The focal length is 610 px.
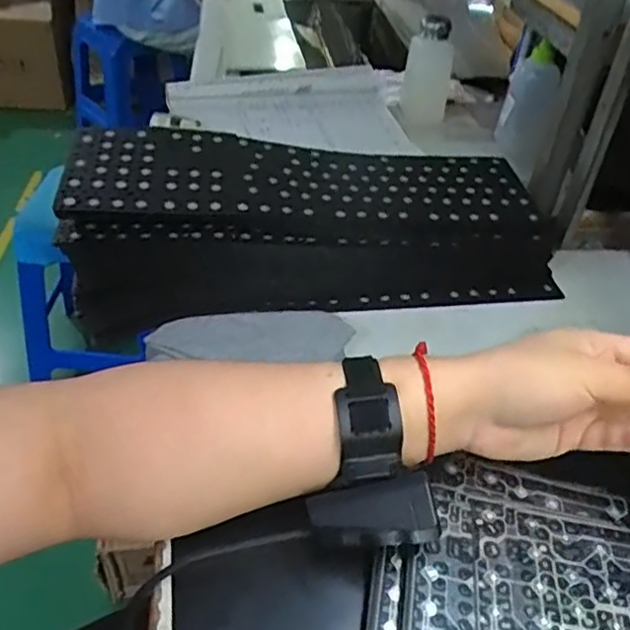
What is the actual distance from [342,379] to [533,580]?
15.4cm

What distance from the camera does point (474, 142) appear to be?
94.3cm

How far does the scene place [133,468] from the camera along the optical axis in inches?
13.25

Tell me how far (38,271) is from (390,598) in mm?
1195

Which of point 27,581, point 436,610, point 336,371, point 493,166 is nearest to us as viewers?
point 436,610

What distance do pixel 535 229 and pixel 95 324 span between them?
0.411 m

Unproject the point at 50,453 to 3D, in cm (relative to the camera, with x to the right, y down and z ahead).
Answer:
(-13.9, 7.3, 32.3)

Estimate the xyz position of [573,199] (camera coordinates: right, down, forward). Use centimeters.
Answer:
(25.8, -11.5, 61.4)

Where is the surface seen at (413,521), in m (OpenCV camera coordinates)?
(0.053, 0.112, 0.333)

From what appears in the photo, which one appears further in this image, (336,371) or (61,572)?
(61,572)

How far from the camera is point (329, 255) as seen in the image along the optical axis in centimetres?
56.3

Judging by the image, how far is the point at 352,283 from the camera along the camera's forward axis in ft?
1.833

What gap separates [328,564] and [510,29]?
3.725 feet

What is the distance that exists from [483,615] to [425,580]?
1.33 inches

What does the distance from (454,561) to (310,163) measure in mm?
412

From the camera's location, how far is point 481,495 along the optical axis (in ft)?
1.261

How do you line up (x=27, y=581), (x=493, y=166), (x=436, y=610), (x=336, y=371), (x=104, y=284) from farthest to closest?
(x=493, y=166) → (x=27, y=581) → (x=104, y=284) → (x=336, y=371) → (x=436, y=610)

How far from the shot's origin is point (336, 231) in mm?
565

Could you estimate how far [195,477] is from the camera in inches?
13.45

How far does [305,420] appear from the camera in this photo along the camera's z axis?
0.343m

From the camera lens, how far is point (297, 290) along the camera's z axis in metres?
0.546

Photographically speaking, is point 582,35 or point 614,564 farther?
point 582,35
